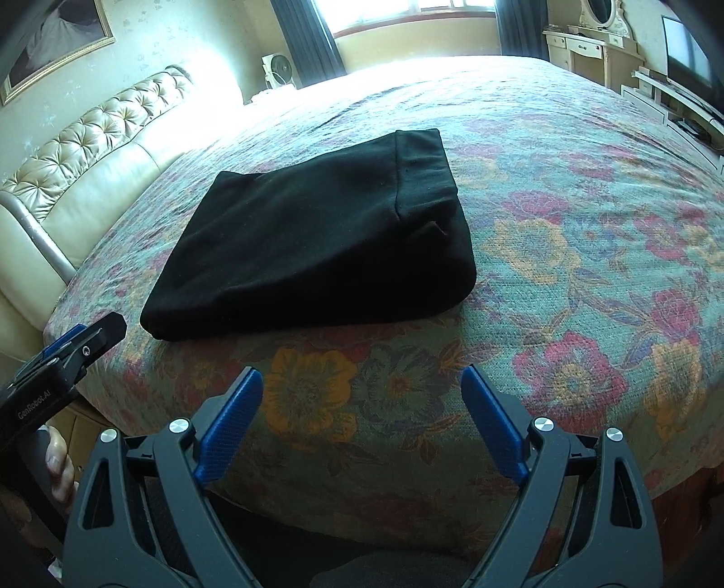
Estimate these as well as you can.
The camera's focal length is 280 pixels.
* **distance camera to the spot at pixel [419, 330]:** 0.17 metres
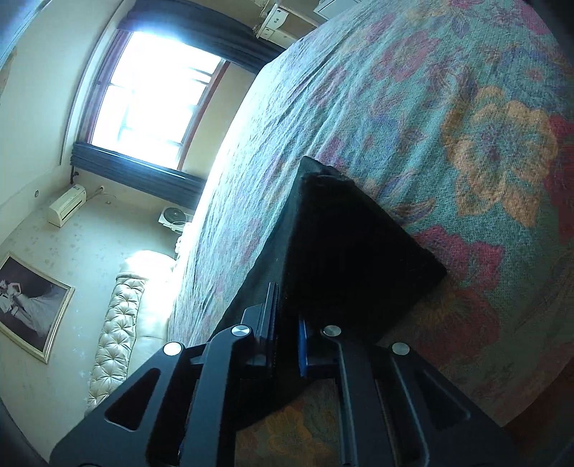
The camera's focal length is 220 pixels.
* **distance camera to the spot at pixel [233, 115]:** 2.66 metres
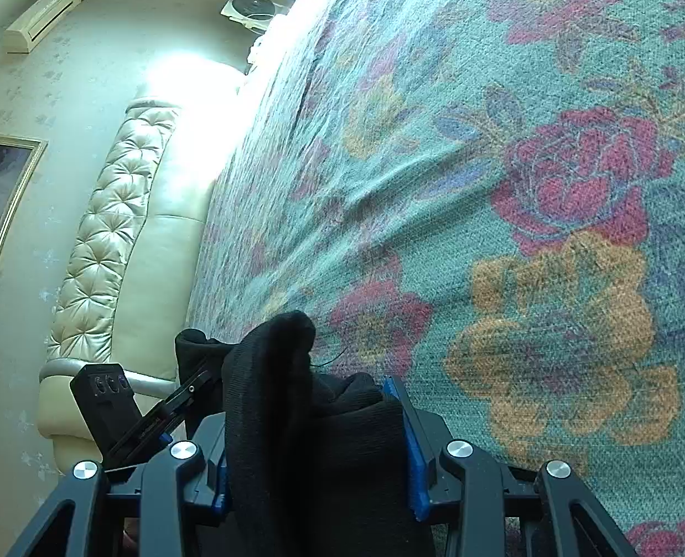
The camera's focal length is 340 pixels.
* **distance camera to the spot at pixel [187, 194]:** 1.31 metres
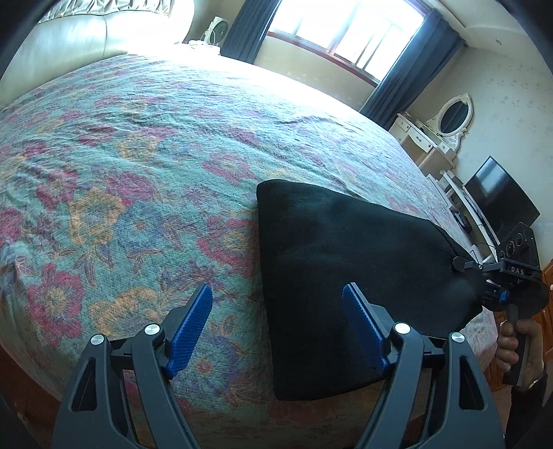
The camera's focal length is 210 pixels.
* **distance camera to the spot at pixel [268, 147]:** 0.35 metres
